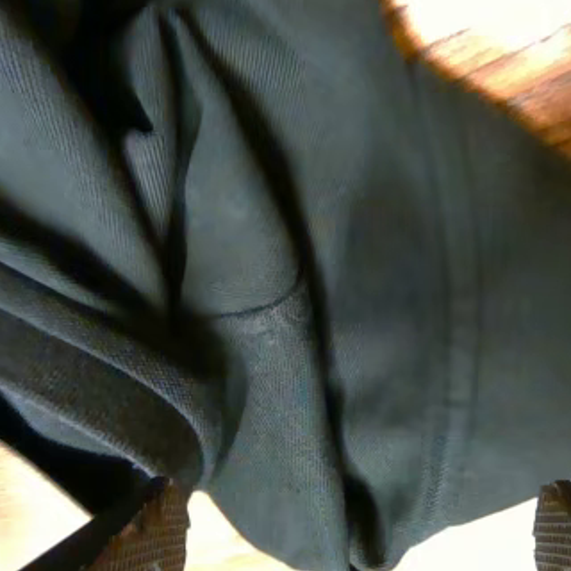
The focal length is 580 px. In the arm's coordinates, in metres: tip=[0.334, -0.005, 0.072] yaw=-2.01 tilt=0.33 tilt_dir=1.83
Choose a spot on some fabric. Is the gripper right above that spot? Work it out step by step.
Fabric: pixel (286, 289)
Going straight down, the gripper lands at: (419, 309)
Offset right in the picture ~ -0.031 m
Offset up in the picture ~ 0.003 m
Picture right, in the arm's axes = (cos(yaw), sin(yaw)) = (cos(-2.01), sin(-2.01)) = (-0.425, -0.905)
Picture up, in the arm's axes = (-sin(yaw), cos(yaw)) = (0.905, -0.425)
Move = offset right * picture right + offset up * picture up = -0.031 * (-0.425, -0.905) + 0.003 * (0.905, -0.425) = (0.016, 0.027) m
Goal = tip + move = (0.334, -0.005) + (0.016, 0.027) = (0.350, 0.022) m
Length of the move = sqrt(0.016**2 + 0.027**2) = 0.031 m
Lined up (within 0.02 m)? 0.031 >= 0.02, so no
